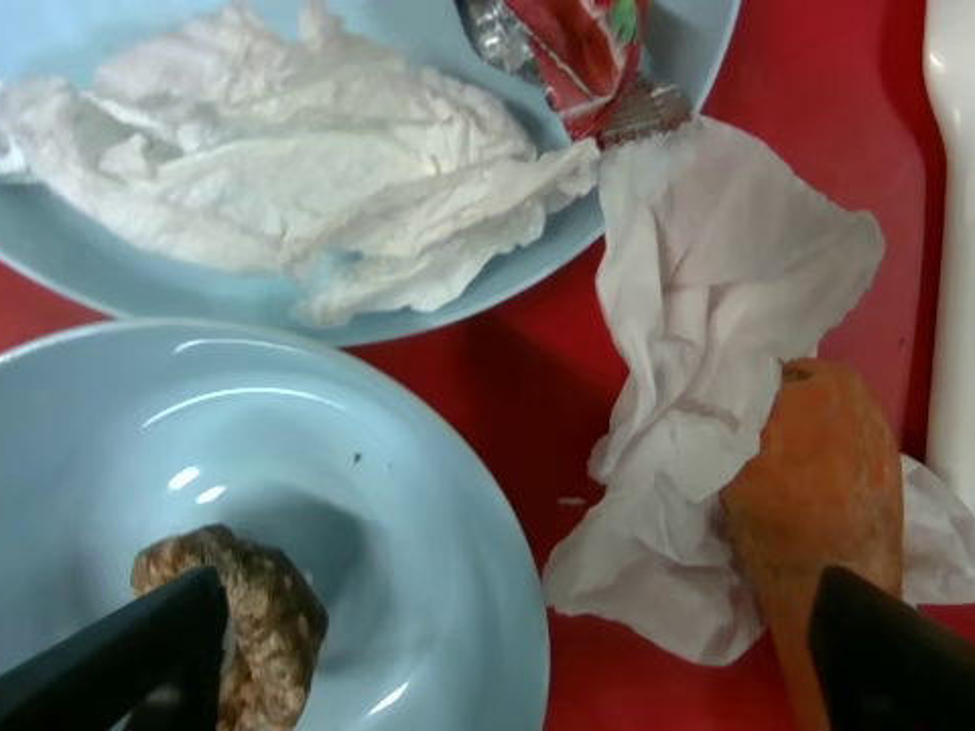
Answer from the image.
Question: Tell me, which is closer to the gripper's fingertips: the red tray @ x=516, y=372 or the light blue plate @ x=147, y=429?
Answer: The red tray

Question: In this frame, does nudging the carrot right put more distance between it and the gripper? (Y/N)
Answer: Y

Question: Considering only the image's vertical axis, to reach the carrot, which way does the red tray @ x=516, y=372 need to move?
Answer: Down

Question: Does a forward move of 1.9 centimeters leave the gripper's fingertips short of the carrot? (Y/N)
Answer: Y

